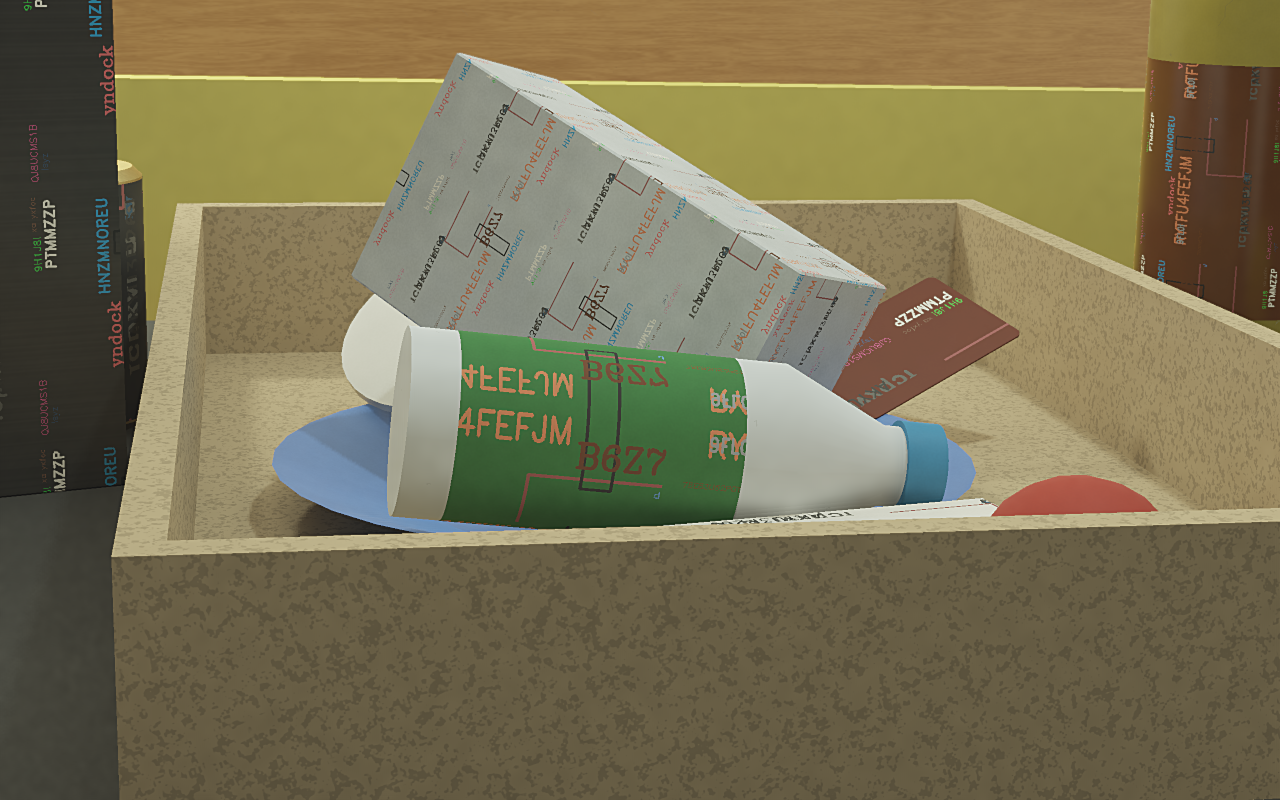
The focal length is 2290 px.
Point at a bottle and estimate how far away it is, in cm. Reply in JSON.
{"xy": [633, 438], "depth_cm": 68.9}
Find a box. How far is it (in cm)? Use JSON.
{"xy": [597, 237], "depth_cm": 80.2}
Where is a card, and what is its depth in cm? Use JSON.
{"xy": [917, 346], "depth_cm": 95.0}
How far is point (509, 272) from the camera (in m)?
0.822
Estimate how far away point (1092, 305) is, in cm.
97.8
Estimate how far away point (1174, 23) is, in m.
1.040
